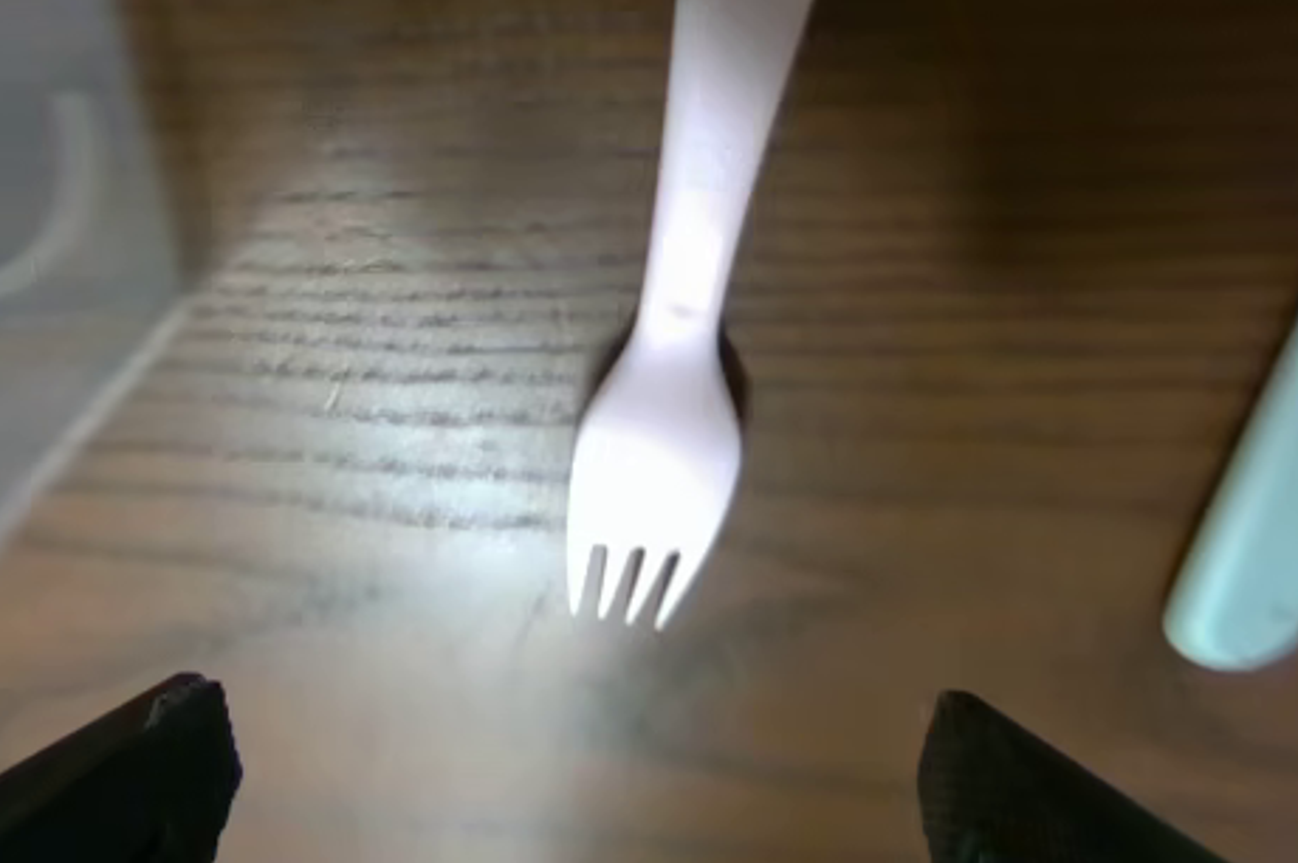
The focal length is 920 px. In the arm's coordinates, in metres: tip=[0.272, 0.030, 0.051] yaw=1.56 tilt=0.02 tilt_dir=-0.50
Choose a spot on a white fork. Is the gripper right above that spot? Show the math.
White fork: pixel (658, 452)
Spot straight below the gripper: (569, 493)
Offset right in the image ≈ 0.013 m
Offset up in the image ≈ 0.009 m
Image right, in the arm's axes = (cos(yaw), sin(yaw)) = (cos(1.56), sin(1.56)) = (0.011, 1.000)
Image up, in the arm's axes = (-sin(yaw), cos(yaw)) = (-1.000, 0.011)
Move = offset right * image right + offset up * image up = 0.013 * (0.011, 1.000) + 0.009 * (-1.000, 0.011) = (-0.009, 0.013) m
Target = tip + move = (0.272, 0.030) + (-0.009, 0.013) = (0.263, 0.043) m
Distance to move = sqrt((-0.009)^2 + 0.013^2) = 0.016 m
Lined up (within 0.02 m)? 0.016 < 0.02, so yes
